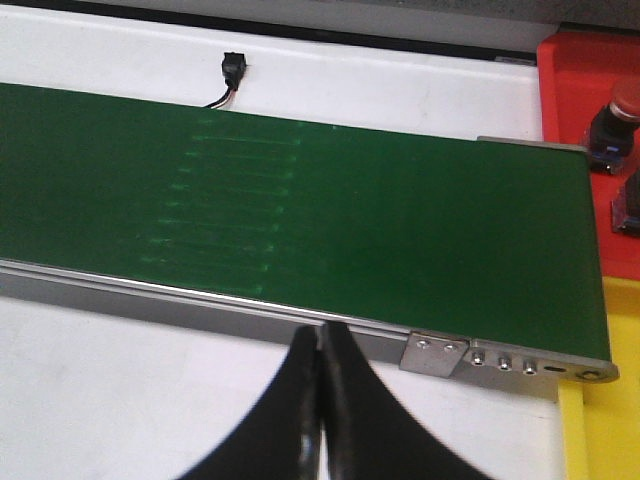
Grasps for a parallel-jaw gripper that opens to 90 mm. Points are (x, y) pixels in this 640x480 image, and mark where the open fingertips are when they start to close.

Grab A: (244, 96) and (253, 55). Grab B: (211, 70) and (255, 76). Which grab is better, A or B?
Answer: B

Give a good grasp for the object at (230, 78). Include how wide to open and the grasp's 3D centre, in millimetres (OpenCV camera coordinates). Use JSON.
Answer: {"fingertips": [[213, 72], [254, 74]], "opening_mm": 42, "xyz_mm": [-91, -158, 499]}

